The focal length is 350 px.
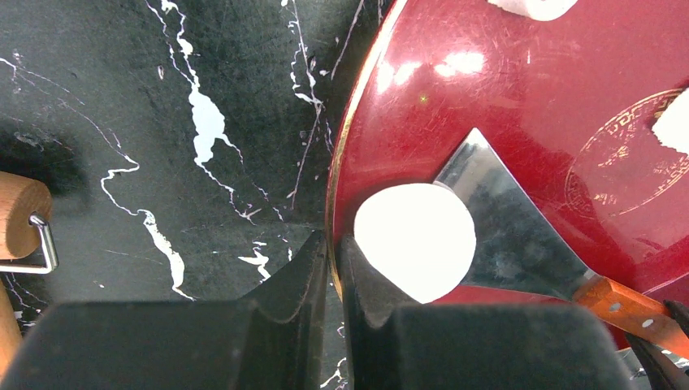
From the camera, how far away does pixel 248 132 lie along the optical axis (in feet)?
0.42

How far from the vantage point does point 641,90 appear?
0.454 feet

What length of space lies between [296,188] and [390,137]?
1.73 inches

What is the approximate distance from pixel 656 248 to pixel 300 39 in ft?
0.75

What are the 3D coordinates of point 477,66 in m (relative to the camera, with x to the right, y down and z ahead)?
(0.049, -0.046, 0.123)

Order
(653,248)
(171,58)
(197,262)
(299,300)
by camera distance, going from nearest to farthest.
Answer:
(299,300), (171,58), (197,262), (653,248)

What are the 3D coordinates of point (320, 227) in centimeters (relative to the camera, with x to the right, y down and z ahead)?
(-0.8, 1.3, 16.2)

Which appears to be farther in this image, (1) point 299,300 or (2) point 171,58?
(2) point 171,58

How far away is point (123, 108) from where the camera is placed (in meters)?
0.12

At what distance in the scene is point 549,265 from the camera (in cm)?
18.5

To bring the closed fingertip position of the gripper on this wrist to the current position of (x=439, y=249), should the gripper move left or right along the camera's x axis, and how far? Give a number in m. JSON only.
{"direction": "right", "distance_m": 0.045}

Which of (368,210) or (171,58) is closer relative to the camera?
(171,58)

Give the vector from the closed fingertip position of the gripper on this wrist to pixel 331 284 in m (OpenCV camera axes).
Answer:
(-0.001, 0.028, 0.038)

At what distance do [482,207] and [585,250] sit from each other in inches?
3.16

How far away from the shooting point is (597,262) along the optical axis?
0.20m

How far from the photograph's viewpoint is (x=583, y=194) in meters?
0.17

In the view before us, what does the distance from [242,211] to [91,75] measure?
70mm

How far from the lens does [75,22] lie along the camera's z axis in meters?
0.10

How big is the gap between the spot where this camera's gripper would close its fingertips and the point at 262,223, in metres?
0.03

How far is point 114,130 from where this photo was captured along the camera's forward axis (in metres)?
0.12

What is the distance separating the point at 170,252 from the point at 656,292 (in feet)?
0.92

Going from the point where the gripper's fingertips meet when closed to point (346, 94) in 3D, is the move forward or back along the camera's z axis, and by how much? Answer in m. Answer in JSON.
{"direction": "back", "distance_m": 0.024}

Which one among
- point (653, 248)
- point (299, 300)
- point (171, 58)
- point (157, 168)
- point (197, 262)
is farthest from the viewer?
point (653, 248)

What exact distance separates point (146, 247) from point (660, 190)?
0.814 feet

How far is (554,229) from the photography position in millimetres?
176

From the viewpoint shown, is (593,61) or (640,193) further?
(640,193)

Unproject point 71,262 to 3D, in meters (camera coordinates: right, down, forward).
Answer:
(-0.116, 0.028, 0.151)
